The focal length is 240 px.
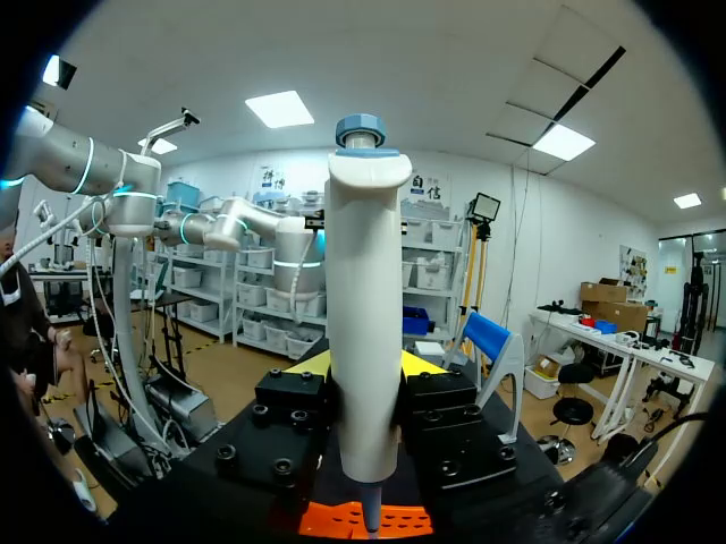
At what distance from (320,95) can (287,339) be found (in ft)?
7.71

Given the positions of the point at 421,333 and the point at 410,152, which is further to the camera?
the point at 410,152

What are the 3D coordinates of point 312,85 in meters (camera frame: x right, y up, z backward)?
(-0.489, 1.582, -1.633)

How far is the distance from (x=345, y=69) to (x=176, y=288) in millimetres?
3303

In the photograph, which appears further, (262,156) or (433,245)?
(262,156)

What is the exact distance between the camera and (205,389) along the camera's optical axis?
140.6cm

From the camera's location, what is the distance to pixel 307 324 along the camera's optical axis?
256.2 cm

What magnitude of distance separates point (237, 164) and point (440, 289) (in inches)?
129.22

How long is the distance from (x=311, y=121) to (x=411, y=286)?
2062 mm

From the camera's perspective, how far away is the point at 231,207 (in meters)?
0.71

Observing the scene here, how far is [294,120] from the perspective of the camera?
220.2cm

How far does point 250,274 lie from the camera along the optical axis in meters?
2.87

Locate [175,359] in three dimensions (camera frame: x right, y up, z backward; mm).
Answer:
(-1867, -920, -1618)

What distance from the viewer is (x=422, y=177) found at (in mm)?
2709

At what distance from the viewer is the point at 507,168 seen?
2587 millimetres

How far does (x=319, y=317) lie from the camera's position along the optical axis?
231.4cm

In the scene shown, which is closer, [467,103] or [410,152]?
[467,103]

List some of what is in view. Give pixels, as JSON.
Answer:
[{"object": "pipette", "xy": [364, 329]}]
